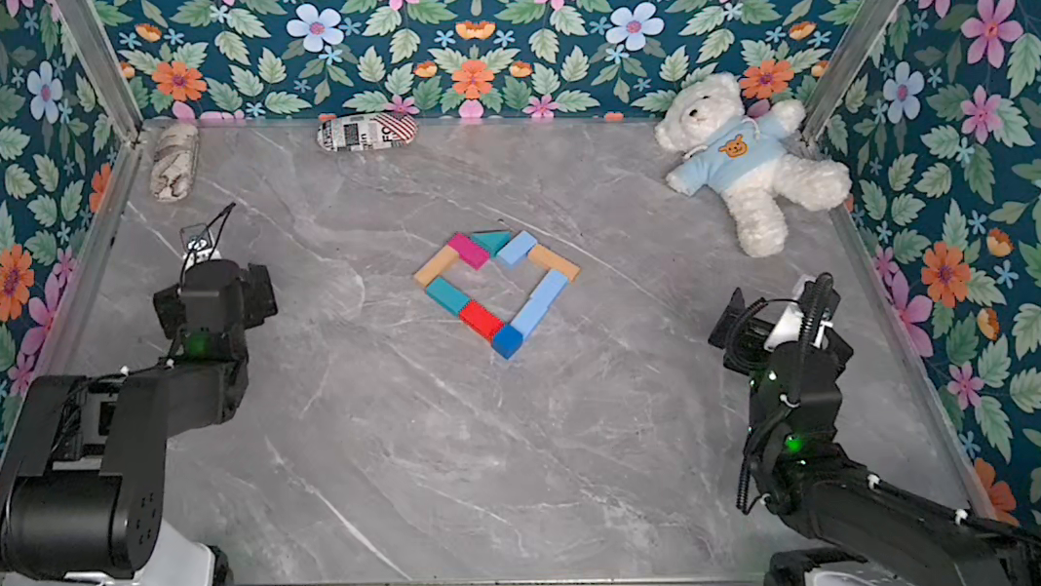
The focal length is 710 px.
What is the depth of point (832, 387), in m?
0.653
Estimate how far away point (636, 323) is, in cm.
98.7
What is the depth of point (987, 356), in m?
0.887
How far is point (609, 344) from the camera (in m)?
0.968
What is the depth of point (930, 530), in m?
0.500
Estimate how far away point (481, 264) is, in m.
1.043
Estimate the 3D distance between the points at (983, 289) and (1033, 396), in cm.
13.5
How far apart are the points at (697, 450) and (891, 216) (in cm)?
49.3
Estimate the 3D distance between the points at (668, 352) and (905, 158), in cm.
45.9
